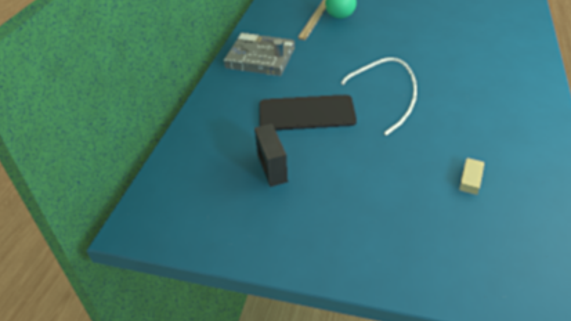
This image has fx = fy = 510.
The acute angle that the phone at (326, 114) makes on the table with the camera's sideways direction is 3°.
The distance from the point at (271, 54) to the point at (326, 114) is 191 mm.
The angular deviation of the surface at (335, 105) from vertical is 90°.
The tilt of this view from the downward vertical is 44°.
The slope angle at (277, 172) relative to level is 90°.
